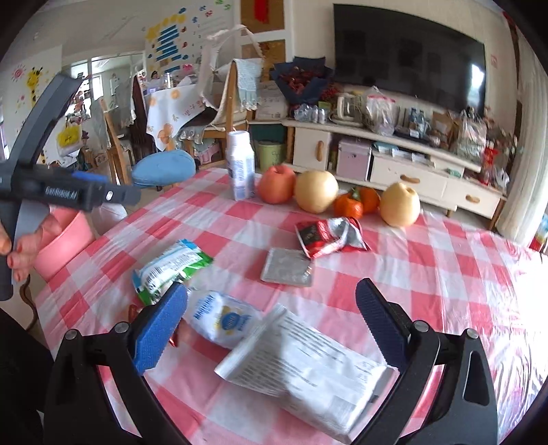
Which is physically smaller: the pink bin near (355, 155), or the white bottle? The white bottle
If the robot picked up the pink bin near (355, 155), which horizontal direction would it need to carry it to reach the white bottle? Left
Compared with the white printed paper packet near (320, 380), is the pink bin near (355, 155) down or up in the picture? Up
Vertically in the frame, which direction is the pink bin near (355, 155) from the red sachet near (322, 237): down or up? Up
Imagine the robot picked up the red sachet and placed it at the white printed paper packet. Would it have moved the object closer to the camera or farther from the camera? Closer
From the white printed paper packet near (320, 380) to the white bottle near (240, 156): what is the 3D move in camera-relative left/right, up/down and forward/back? Left 9.9 centimeters, up 25.9 centimeters, forward 23.7 centimeters
